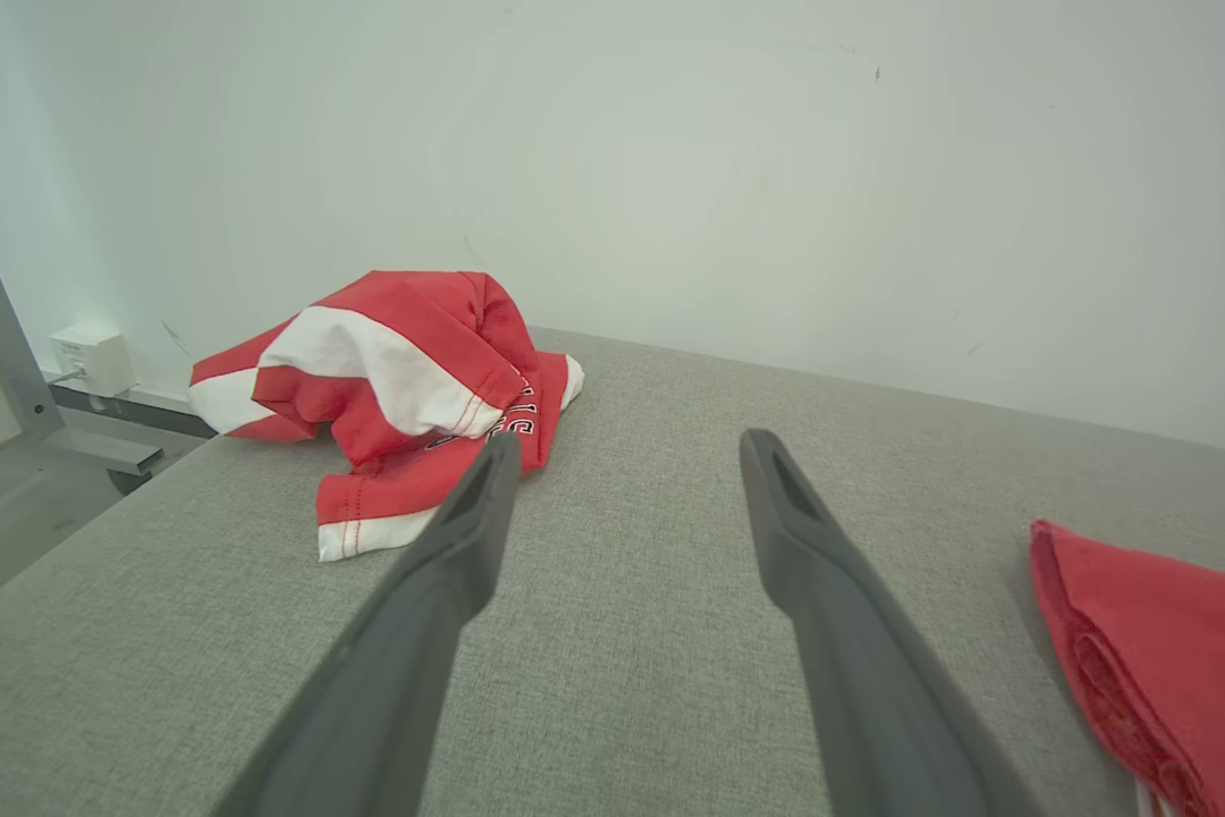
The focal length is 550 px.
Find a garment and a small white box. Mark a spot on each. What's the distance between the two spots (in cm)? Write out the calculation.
Garment: pixel (403, 361), depth ≈ 26.3 cm
Small white box: pixel (91, 350), depth ≈ 74.6 cm
Offset in the image plane ≈ 66.2 cm
Depth offset = 74.6 - 26.3 = 48.3 cm
Total distance = √(offset in the image plane² + depth offset²) = √(66.2² + 48.3²) = 81.9 cm
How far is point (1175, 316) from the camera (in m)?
0.539
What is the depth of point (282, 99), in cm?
59.1
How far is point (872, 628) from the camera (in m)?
0.069
